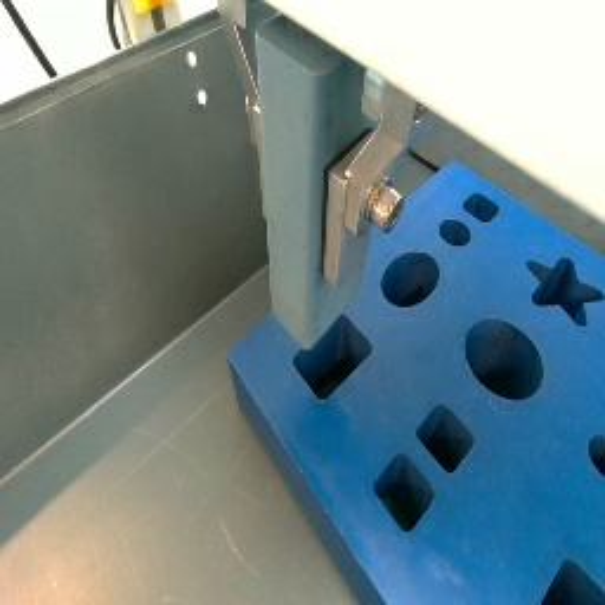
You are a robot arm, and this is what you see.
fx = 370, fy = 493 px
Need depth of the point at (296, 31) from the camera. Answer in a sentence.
From the viewpoint of this photo, the point at (296, 31) is 0.100m away.
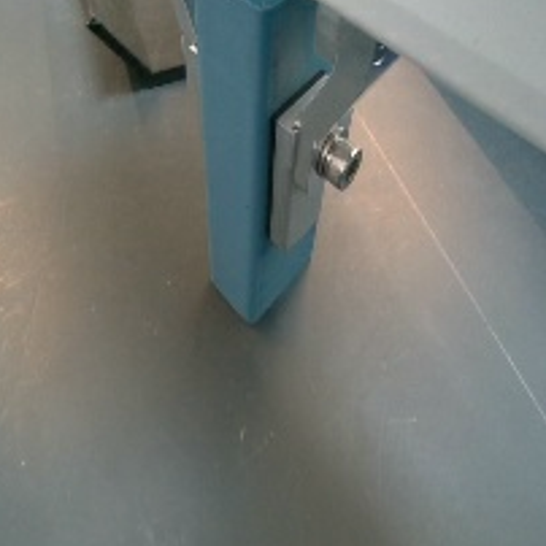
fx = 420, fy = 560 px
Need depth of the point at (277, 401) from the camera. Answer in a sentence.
From the viewpoint of this photo, the point at (277, 401) is 0.157m away.
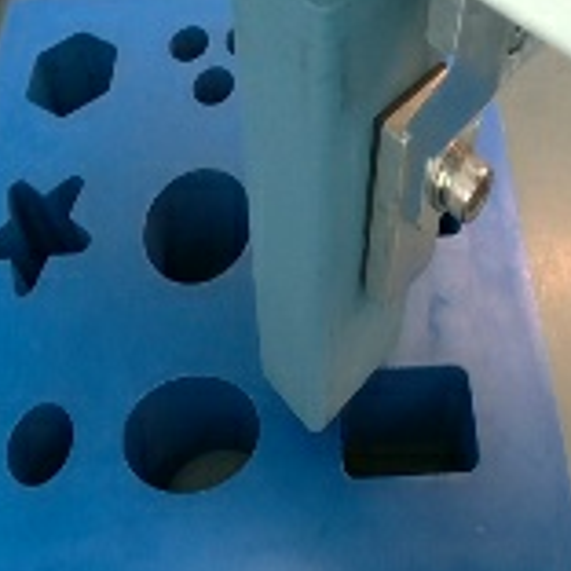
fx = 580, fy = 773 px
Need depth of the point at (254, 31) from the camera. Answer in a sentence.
From the viewpoint of this photo, the point at (254, 31) is 0.113m away.
